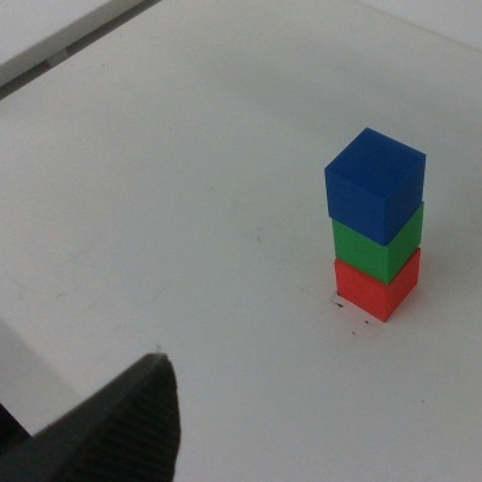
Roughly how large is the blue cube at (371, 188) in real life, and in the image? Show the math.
True size ~ 6.6 cm
Opposite edges: (352, 228), (396, 141)
Size in the image = sqrt((396 - 352)**2 + (228 - 141)**2) = 97 px
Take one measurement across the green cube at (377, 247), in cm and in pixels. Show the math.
True size ~ 6.4 cm
Opposite edges: (337, 255), (420, 240)
Size in the image = sqrt((420 - 337)**2 + (255 - 240)**2) = 84 px
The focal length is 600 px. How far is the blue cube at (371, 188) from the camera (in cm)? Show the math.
Distance from the camera = focal length * true size / size in the image = 600 * 6.6 / 97 = 40.8 cm
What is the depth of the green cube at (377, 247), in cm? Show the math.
Distance from the camera = focal length * true size / size in the image = 600 * 6.4 / 84 = 45.7 cm
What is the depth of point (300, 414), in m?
0.455
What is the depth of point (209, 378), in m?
0.475
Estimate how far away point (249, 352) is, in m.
0.485
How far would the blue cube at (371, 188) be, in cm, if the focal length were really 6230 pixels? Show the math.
Distance from the camera = focal length * true size / size in the image = 6230 * 6.6 / 97 = 423.9 cm
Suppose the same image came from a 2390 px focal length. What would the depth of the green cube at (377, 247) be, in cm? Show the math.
Distance from the camera = focal length * true size / size in the image = 2390 * 6.4 / 84 = 182.1 cm
